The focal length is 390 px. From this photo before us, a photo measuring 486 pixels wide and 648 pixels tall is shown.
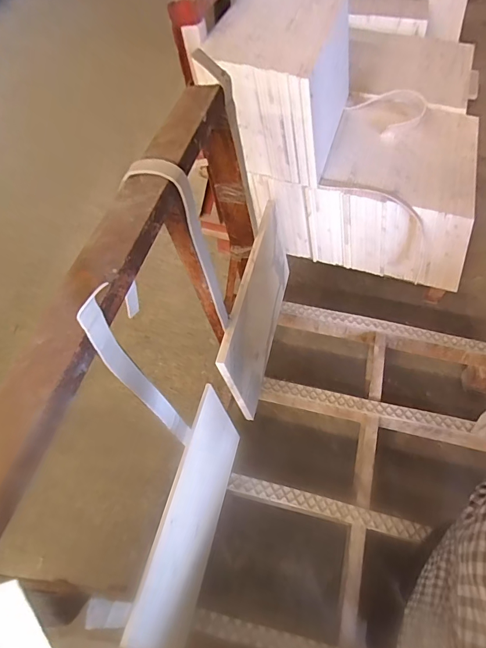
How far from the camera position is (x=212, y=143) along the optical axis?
0.945 m

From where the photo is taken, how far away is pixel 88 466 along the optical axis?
1.205m

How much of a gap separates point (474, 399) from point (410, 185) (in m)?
0.730

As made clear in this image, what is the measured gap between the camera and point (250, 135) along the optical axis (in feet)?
4.055

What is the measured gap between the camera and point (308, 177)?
1240mm

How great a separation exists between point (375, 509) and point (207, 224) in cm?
122.0

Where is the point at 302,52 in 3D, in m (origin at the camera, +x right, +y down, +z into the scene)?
(0.181, -0.810, 1.296)

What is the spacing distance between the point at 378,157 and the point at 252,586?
1356mm

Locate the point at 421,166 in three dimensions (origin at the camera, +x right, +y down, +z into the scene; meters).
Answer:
(0.579, -0.496, 1.323)

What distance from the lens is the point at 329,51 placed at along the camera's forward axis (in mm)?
1325

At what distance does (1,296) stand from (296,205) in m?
1.204

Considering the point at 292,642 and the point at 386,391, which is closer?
the point at 292,642

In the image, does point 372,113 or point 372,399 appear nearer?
point 372,399

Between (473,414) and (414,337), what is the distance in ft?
1.113

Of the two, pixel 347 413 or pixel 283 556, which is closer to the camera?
pixel 283 556

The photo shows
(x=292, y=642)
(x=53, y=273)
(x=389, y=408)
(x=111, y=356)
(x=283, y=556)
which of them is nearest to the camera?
(x=111, y=356)

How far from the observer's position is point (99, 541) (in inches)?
42.46

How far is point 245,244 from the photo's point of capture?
3.764ft

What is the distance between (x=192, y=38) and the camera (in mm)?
1182

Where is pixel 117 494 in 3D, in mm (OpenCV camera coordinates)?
(-378, 518, 1126)

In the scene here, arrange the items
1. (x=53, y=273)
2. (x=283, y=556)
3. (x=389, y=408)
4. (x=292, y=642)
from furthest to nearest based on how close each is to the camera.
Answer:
(x=53, y=273), (x=389, y=408), (x=283, y=556), (x=292, y=642)

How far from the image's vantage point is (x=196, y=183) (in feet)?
6.596

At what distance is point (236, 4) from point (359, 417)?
4.304 ft
